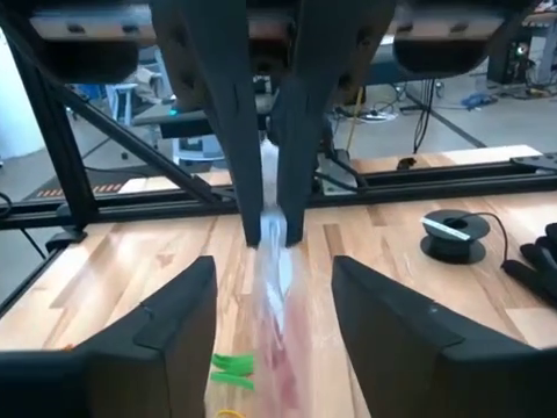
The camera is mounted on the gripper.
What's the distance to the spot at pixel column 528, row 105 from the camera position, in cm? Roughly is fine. 376cm or so.
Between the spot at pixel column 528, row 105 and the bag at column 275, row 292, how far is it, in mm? My estimate is 4450mm.
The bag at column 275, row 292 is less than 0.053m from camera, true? No.
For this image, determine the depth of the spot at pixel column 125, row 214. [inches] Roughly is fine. It's roughly 24in from the lens.
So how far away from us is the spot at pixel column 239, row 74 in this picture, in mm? Maybe 116mm.
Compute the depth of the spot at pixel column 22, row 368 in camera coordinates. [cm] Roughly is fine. Estimated at 3cm.
